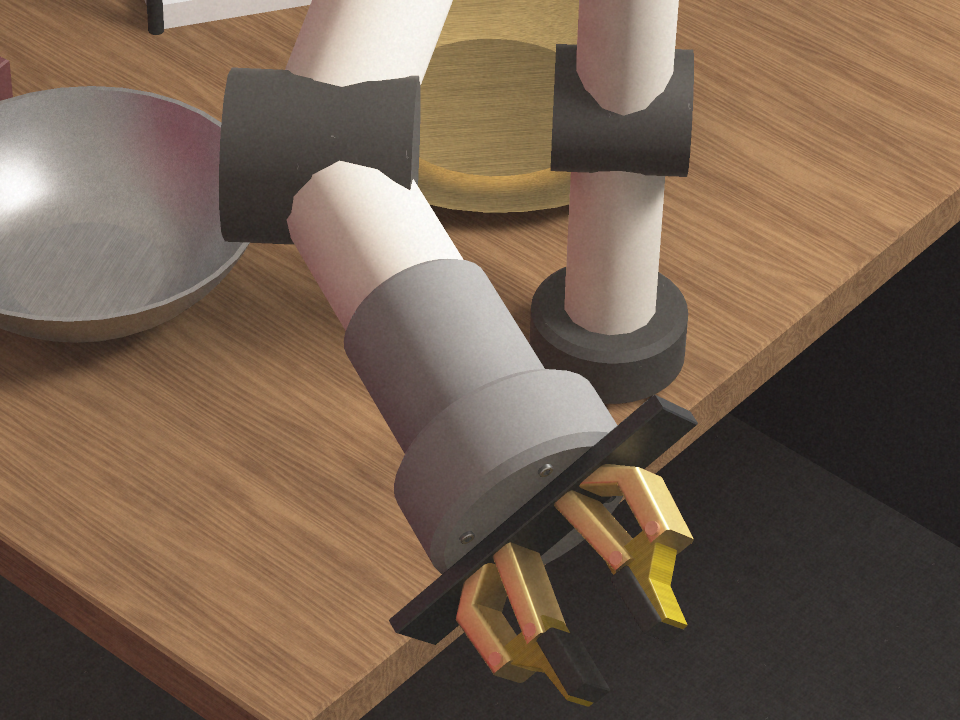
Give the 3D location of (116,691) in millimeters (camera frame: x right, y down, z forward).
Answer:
(-266, 243, 2424)

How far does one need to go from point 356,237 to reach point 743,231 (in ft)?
2.194

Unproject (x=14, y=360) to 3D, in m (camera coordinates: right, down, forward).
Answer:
(-0.232, 0.000, 1.652)

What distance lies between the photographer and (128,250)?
1.710m

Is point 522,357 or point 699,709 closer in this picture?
point 522,357

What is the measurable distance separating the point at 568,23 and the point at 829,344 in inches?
28.92

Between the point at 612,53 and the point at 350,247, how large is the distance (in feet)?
1.425

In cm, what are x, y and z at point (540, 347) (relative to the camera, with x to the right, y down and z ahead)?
(3.0, -0.6, 163.4)

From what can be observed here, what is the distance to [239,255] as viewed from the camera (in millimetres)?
1634

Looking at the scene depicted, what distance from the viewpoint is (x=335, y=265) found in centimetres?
109.6

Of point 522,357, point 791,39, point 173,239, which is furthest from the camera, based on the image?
point 791,39

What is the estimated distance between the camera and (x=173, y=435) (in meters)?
1.615

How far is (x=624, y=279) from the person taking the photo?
1.599 m

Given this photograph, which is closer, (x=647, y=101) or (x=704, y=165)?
(x=647, y=101)

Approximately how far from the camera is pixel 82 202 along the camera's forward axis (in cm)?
173.3

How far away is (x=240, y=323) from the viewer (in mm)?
1676

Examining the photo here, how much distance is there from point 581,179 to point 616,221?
0.027 m

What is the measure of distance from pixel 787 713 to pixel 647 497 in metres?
1.421

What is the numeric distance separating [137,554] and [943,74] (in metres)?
0.565

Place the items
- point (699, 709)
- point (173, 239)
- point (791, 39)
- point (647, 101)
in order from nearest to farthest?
point (647, 101)
point (173, 239)
point (791, 39)
point (699, 709)

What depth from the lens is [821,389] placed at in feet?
8.411

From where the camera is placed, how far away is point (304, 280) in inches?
66.98
